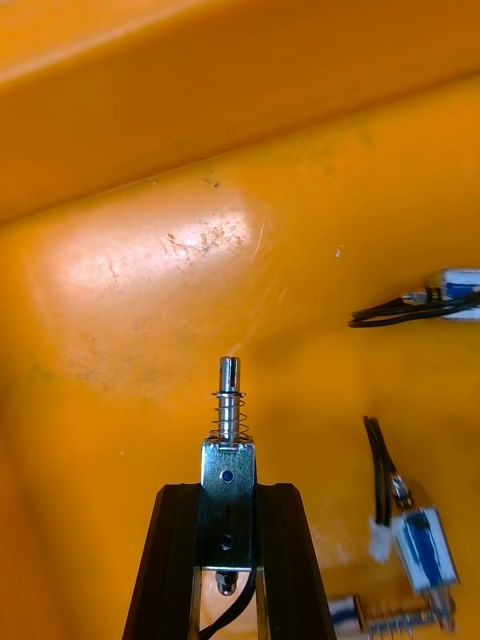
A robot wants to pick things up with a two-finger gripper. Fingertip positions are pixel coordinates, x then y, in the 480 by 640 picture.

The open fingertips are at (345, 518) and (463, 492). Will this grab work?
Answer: Yes

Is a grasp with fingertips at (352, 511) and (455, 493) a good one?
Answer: Yes

